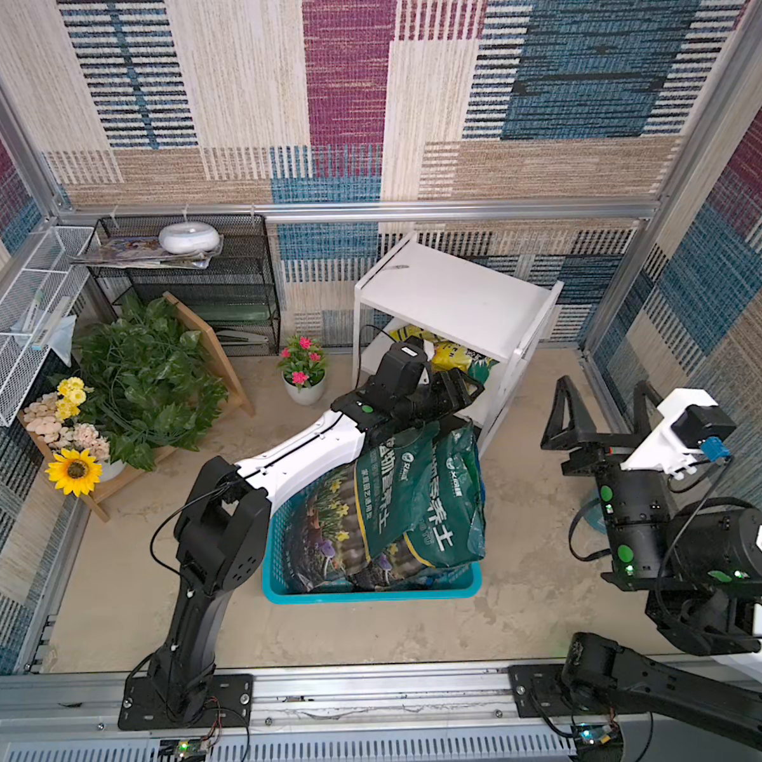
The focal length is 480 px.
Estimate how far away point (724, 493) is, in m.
0.84
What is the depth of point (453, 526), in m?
0.68
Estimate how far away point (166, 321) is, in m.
0.90
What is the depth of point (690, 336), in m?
0.91
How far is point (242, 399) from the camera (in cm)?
104.0
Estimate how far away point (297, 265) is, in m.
1.08
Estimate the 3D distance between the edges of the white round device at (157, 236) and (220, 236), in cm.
11.5
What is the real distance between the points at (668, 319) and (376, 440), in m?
0.72
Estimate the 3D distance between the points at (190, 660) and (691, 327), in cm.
101.6
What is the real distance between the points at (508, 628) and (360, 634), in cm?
25.2
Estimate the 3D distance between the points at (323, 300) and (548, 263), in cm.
52.1
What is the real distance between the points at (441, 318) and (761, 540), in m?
0.51
